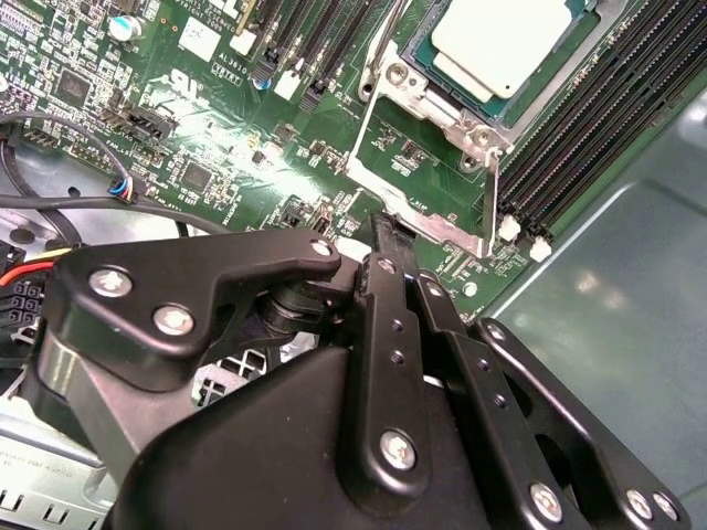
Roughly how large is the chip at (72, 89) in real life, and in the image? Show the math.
Real size ≈ 1.2 cm
Edge pixels: (66, 102), (79, 76)
Size in the image = √((79 - 66)² + (102 - 76)²) = 29 px
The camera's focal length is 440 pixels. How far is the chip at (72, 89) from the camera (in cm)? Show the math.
Distance = focal length · real size / size in the image = 440 · 1.2 / 29 = 18.2 cm
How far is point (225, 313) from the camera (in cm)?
9.7
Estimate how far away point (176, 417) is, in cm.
6.6
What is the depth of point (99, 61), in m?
0.17
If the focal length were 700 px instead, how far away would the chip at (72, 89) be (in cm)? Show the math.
Distance = focal length · real size / size in the image = 700 · 1.2 / 29 = 29.0 cm
